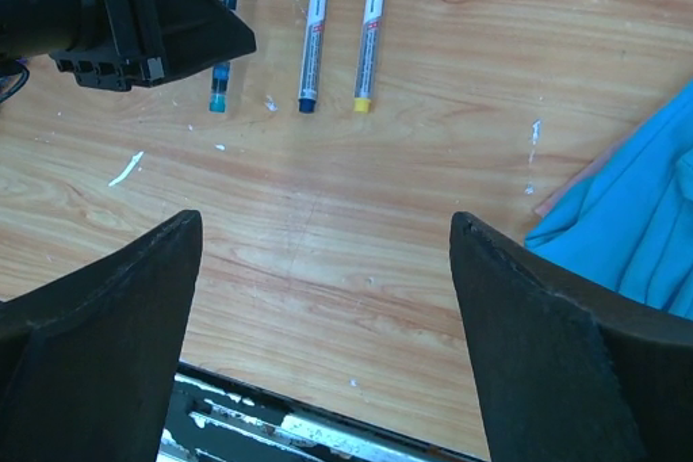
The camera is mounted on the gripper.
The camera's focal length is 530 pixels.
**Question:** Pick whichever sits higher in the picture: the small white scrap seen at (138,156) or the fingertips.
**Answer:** the small white scrap seen at (138,156)

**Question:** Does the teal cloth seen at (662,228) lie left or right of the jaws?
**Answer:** right

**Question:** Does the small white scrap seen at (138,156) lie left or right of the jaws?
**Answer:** left

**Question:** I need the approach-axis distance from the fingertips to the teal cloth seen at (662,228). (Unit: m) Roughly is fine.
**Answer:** 0.05 m

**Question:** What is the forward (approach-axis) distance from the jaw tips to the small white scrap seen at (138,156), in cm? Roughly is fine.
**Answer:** 15 cm

